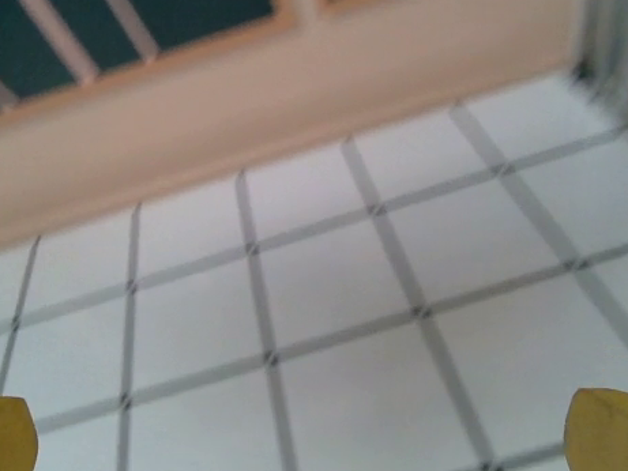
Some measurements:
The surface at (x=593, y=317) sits 12.4 inches from the camera.
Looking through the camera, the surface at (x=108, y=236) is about 18.3 inches away.
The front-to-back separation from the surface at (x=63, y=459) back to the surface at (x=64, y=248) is 5.5 inches.
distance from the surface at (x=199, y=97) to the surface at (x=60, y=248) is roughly 7.2 inches
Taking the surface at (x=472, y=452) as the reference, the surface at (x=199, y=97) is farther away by 7.2 inches.
